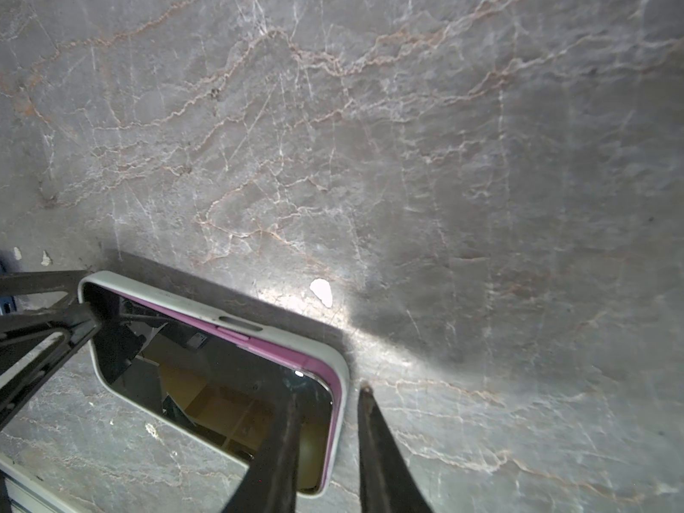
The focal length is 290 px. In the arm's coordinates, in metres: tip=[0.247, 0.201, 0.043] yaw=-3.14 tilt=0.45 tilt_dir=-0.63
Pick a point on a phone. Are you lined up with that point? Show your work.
Phone: pixel (203, 367)
Where the gripper would land: (352, 354)
Gap right in the picture ≈ -0.078 m
Gap up in the picture ≈ -0.021 m
Picture right, in the arm's axes = (cos(yaw), sin(yaw)) = (cos(-3.14), sin(-3.14)) = (-1.000, -0.002)
Picture up, in the arm's axes = (-sin(yaw), cos(yaw)) = (0.002, -1.000)
Move = gap right × picture right + gap up × picture up = -0.078 × (-1.000, -0.002) + (-0.021) × (0.002, -1.000) = (0.078, 0.021) m
New position = tip + move = (0.247, 0.201) + (0.078, 0.021) = (0.325, 0.222) m
Length of the move = √(0.078² + 0.021²) = 0.081 m
Lined up (within 0.02 m)? 0.081 ≥ 0.02, so no
